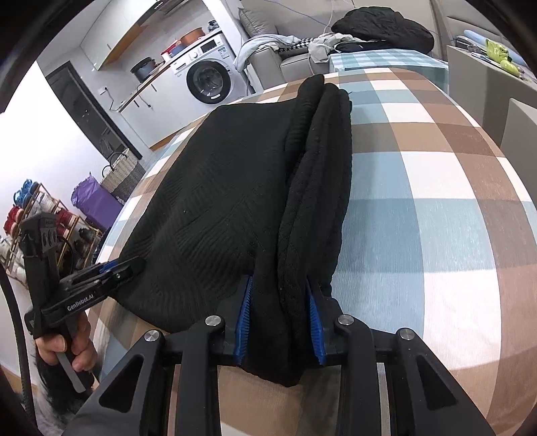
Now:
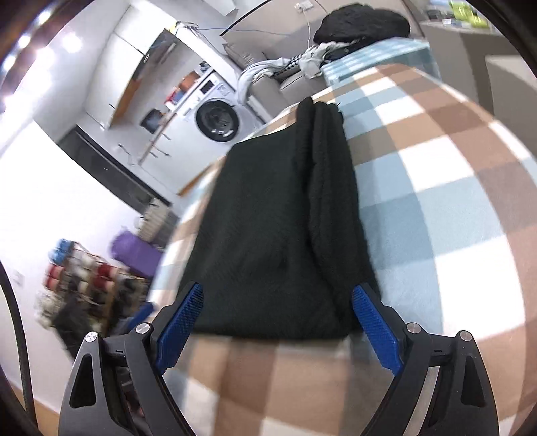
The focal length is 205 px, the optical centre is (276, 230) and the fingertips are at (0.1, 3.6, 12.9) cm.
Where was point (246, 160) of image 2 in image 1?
[228, 125]
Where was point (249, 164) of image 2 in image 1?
[230, 131]
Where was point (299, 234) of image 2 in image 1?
[267, 228]
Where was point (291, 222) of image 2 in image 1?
[262, 210]
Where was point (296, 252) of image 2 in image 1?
[259, 253]
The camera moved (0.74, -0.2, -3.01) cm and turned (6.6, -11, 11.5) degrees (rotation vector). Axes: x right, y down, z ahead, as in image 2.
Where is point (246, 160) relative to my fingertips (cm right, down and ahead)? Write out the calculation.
Match in image 1: (228, 125)
Lens distortion: too large to triangulate
Depth by eye ≈ 31.4 cm
Right of the camera ≈ -4.8 cm
Down from the camera ≈ -11.4 cm
Offset = (right, down, depth) - fingertips = (-4.8, -11.4, 31.4) - (0.1, 3.6, 12.9) = (-4.9, -15.0, 18.5) cm
If I closed now, would that point be between the fingertips? no
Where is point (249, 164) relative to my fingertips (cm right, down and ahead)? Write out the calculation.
Match in image 1: (230, 131)
Lens distortion: too large to triangulate
Depth by eye ≈ 30.0 cm
Right of the camera ≈ -4.1 cm
Down from the camera ≈ -10.2 cm
Offset = (right, down, depth) - fingertips = (-4.1, -10.2, 30.0) - (0.1, 3.6, 12.9) = (-4.2, -13.8, 17.1) cm
If I closed now, would that point be between the fingertips? no
